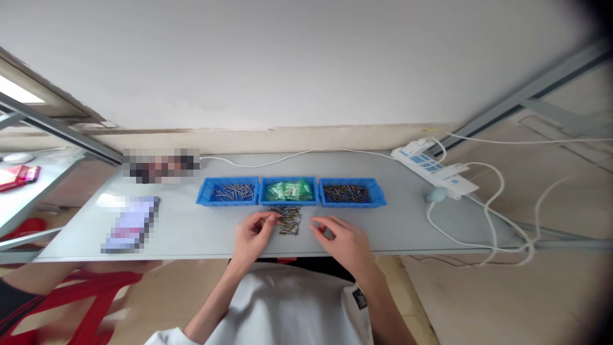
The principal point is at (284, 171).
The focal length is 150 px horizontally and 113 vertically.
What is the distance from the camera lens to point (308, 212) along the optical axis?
384 mm

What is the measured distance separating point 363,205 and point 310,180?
0.498 feet

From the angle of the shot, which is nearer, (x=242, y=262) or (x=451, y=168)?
(x=242, y=262)

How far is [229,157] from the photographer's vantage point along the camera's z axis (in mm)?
528

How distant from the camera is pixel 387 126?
0.46 m

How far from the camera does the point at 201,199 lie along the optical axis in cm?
37.4

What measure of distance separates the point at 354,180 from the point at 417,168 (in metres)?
0.22

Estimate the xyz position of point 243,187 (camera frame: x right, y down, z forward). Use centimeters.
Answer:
(-11.7, 6.0, 43.0)

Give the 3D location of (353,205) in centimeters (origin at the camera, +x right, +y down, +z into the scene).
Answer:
(16.9, 10.8, 36.4)

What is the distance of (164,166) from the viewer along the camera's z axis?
43.2cm

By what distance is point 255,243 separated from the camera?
0.28m

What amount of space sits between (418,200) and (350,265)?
31.5cm

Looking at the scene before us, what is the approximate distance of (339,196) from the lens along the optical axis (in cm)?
40.1

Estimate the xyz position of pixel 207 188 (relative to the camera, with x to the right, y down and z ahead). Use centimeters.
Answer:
(-20.5, 5.9, 40.4)

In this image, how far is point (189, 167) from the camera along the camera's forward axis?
1.516ft

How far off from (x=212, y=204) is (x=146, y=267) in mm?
1010

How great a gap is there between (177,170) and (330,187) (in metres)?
0.45

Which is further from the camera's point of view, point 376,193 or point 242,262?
point 376,193

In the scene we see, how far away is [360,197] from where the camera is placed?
39.9 centimetres

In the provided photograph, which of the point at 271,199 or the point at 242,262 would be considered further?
the point at 271,199

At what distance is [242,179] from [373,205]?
0.35 m
